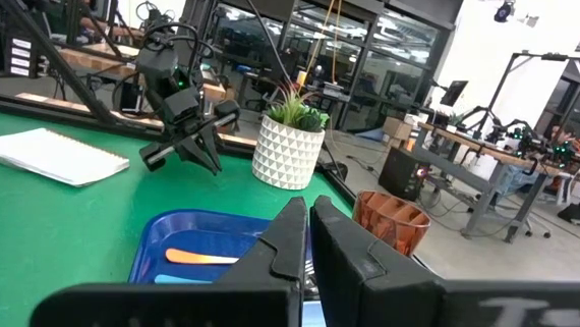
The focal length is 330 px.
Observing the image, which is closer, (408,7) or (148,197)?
(148,197)

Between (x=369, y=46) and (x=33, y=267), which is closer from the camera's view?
(x=33, y=267)

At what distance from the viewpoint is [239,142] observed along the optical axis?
2.707ft

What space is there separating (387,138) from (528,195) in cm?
256.5

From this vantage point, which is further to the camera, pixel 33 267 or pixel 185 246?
pixel 185 246

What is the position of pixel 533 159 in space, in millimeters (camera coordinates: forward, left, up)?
(3057, -2236, 38)

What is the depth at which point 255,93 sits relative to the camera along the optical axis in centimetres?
436.5

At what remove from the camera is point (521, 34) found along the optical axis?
438.8cm

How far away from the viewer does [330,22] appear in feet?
15.542

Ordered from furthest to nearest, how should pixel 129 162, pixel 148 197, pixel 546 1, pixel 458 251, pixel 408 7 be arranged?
pixel 408 7, pixel 546 1, pixel 458 251, pixel 129 162, pixel 148 197

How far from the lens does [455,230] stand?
314.4 centimetres

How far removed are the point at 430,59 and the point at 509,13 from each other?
45.01 inches

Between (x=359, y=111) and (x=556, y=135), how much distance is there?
8.500ft

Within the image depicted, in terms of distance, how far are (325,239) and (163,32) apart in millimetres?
557

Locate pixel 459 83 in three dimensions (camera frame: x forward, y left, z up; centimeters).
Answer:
(375.7, -191.8, 91.2)

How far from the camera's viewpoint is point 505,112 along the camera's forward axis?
3.702m

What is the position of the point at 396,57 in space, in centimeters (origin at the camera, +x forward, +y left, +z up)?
(518.7, -166.4, 166.0)

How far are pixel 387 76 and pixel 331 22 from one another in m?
1.256

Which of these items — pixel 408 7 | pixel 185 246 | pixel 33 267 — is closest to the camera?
pixel 33 267

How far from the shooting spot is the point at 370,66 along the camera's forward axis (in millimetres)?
5147

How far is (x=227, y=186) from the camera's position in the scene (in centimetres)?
59.5

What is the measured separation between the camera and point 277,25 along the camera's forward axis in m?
4.608

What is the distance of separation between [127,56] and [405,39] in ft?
14.875
